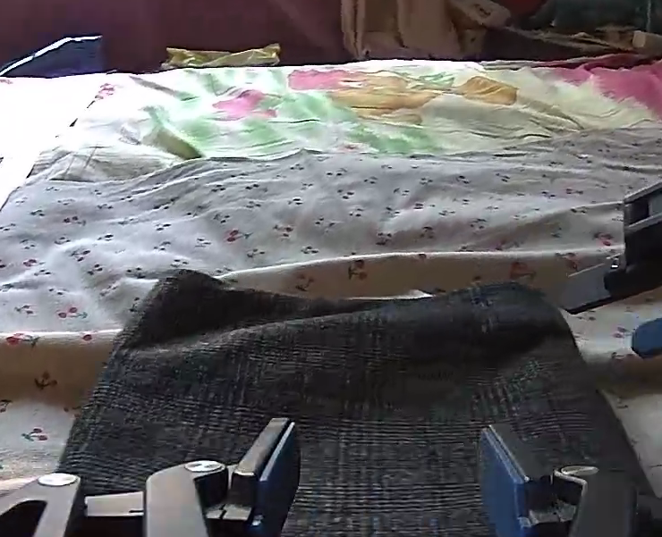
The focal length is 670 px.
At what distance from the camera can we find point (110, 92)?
3.316 feet

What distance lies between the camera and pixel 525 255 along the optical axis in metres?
0.437

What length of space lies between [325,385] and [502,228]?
0.924 feet

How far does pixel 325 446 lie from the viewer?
0.794 feet

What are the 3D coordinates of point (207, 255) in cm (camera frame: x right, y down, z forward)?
(-9.0, -0.9, 48.4)

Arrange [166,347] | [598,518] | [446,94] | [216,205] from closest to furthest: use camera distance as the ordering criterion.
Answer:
[598,518] → [166,347] → [216,205] → [446,94]

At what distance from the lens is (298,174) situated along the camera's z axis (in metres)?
0.603

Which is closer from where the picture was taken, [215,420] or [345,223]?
[215,420]

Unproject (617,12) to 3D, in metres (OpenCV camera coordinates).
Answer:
(0.806, -0.742, 1.689)

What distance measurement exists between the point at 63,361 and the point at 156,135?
462 mm

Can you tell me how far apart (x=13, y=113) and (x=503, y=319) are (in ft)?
2.831

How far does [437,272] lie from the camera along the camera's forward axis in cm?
43.5

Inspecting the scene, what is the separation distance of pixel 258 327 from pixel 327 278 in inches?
5.34

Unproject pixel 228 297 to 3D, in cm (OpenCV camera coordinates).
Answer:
(-5.0, 1.4, 32.4)

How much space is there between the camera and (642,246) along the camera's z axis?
23.5 cm

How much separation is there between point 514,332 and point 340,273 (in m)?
0.144

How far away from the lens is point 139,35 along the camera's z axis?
6.656ft

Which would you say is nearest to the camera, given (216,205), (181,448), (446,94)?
(181,448)

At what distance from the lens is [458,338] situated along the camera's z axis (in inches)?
12.24

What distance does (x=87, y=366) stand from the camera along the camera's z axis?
0.331 m

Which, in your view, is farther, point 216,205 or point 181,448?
point 216,205

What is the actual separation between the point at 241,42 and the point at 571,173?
1.682m

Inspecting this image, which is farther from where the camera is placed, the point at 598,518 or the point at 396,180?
the point at 396,180
